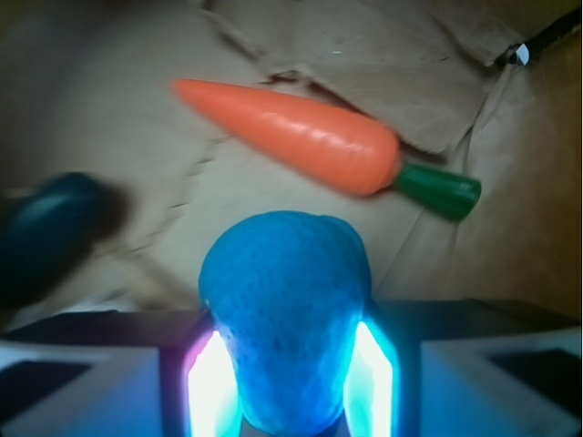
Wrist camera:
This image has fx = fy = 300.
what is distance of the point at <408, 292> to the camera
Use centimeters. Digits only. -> 12
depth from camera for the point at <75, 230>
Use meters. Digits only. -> 0.11
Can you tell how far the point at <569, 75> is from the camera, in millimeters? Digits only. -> 86
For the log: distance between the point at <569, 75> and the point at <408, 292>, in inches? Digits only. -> 4
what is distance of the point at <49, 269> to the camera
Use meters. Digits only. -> 0.11
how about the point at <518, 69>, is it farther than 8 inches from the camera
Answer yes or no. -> No
